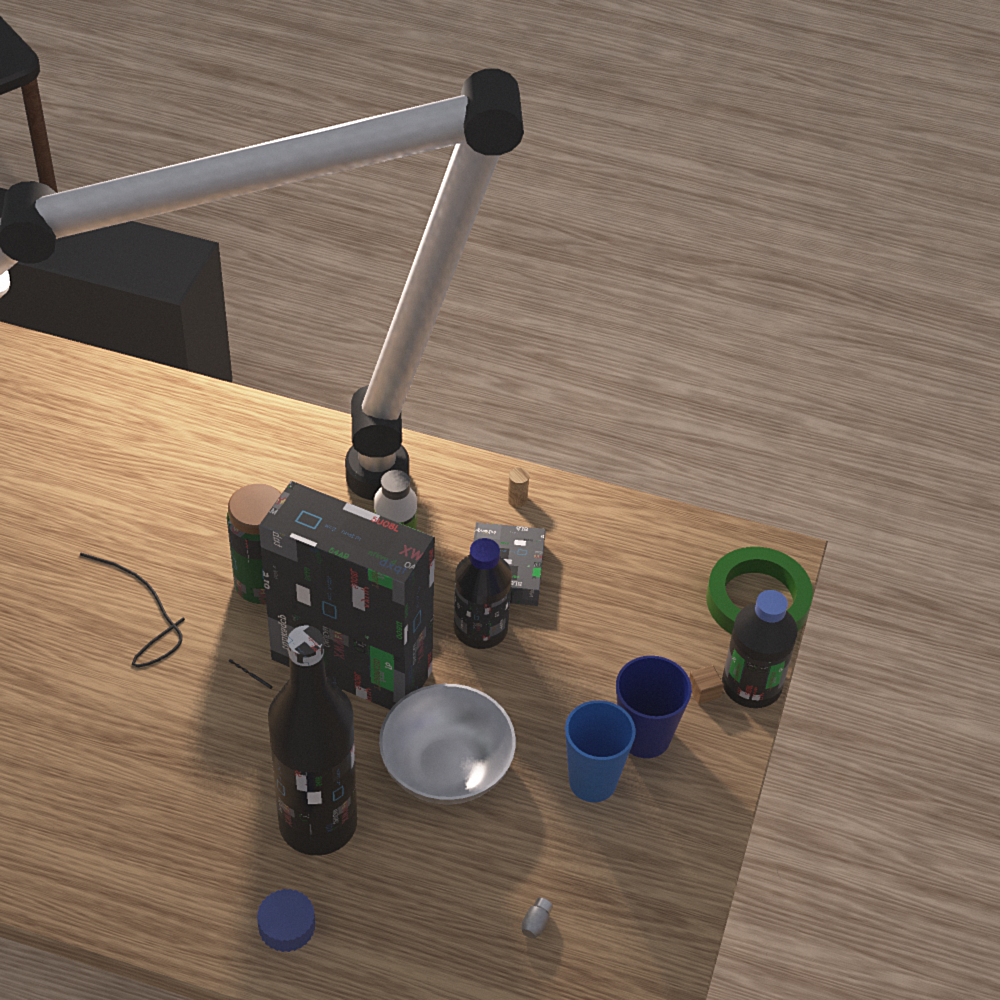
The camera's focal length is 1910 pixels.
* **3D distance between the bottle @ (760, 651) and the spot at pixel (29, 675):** 0.74 m.
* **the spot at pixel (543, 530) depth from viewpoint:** 2.05 m.
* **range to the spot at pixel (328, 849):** 1.82 m.
